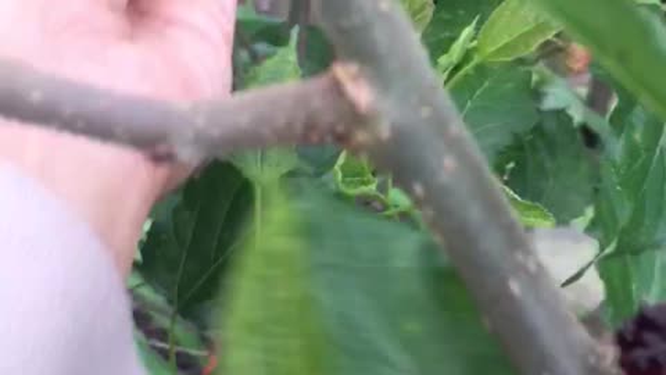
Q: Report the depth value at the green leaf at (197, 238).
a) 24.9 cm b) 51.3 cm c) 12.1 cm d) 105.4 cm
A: d)
